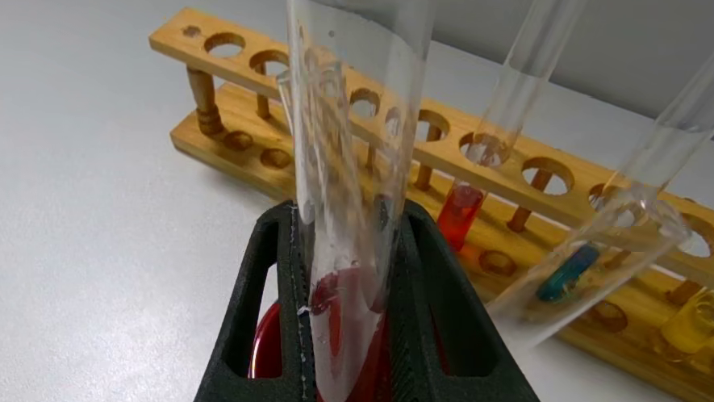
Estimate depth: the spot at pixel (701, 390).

Around 260 millimeters

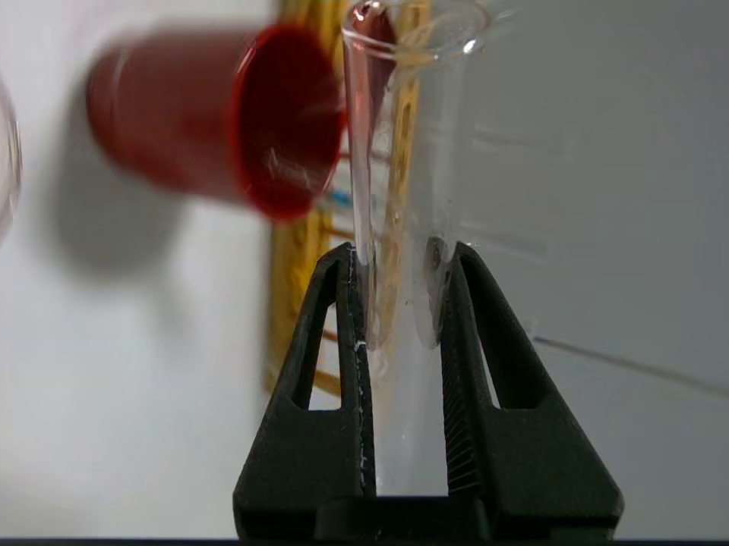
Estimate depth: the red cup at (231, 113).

Around 171 millimeters

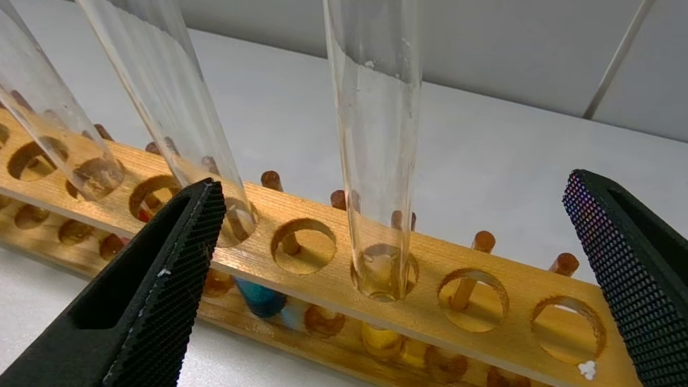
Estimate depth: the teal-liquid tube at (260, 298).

Around 208 millimeters

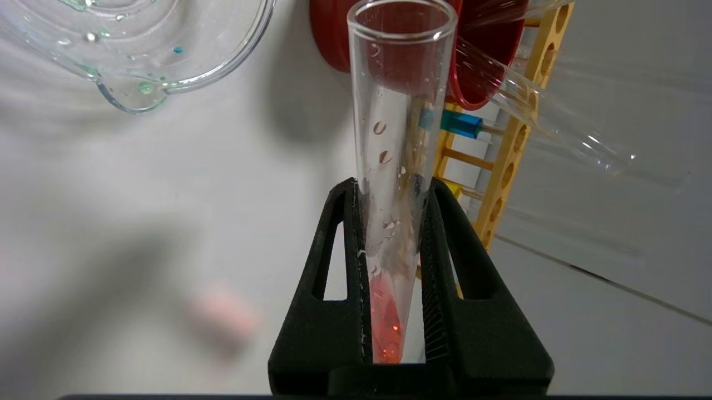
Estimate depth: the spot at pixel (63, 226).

Around 138 millimeters

